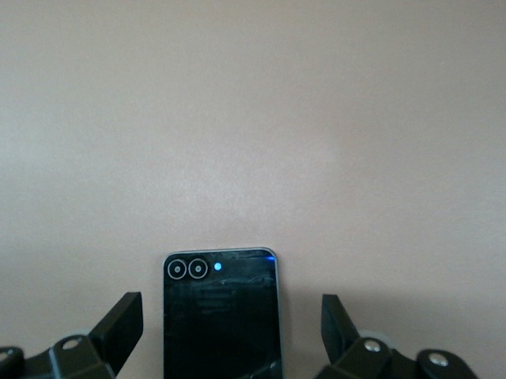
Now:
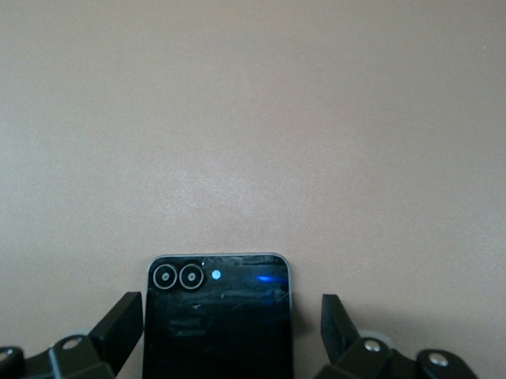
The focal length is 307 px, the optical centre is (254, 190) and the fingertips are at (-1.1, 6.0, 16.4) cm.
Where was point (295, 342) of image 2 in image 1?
[280, 316]
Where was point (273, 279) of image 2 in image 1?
[263, 268]
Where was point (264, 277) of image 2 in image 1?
[256, 267]
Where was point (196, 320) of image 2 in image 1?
[203, 303]
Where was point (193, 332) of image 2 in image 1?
[201, 312]
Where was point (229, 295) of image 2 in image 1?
[228, 282]
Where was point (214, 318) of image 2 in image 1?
[217, 301]
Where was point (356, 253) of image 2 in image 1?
[332, 244]
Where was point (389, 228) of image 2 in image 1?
[360, 224]
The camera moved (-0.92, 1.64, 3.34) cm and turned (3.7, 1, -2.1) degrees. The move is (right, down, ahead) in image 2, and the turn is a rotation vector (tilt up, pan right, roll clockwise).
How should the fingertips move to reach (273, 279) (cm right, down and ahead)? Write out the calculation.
Same point in image 1: (263, 268)
Lens distortion: small
Corrected for the turn = (263, 268) rotated by (-3.7, -1, 2.1) degrees = (254, 290)
Shift in x = 254 − 273 = -19 px
Pixels from centre = 254 − 254 = 0 px
Depth = (focal length × move right − pixels from centre × move ahead) ÷ shift = (307 × (-0.92) − 0 × 3.34) ÷ (-19) = (-282.44 − 0) ÷ (-19) = -282.44 ÷ (-19) = 14.9 cm
Right of the camera = (x − centre x) × depth ÷ focal length = (273 − 254) × 14.9 ÷ 307 = 0.9 cm
Down from the camera = (y − centre y) × depth ÷ focal length = (279 − 190) × 14.9 ÷ 307 = 4.3 cm
Offset = (right, down, depth) − fingertips = (0.9, 4.3, 14.9) − (-1.1, 6.0, 16.4) = (2.0, -1.7, -1.5) cm
Would closing now pinch that exact spot? no
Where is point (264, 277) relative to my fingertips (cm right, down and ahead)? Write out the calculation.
Same point in image 1: (256, 267)
Lens distortion: small
Corrected for the turn = (256, 267) rotated by (-3.7, -1, 2.1) degrees = (247, 288)
Shift in x = 247 − 264 = -17 px
Pixels from centre = 247 − 254 = -7 px
Depth = (focal length × move right − pixels from centre × move ahead) ÷ shift = (307 × (-0.92) − (-7) × 3.34) ÷ (-17) = (-282.44 − (-23.38)) ÷ (-17) = -259.06 ÷ (-17) = 15.2 cm
Right of the camera = (x − centre x) × depth ÷ focal length = (264 − 254) × 15.2 ÷ 307 = 0.5 cm
Down from the camera = (y − centre y) × depth ÷ focal length = (277 − 190) × 15.2 ÷ 307 = 4.3 cm
Offset = (right, down, depth) − fingertips = (0.5, 4.3, 15.2) − (-1.1, 6.0, 16.4) = (1.6, -1.7, -1.2) cm
Would closing now pinch that exact spot? maybe
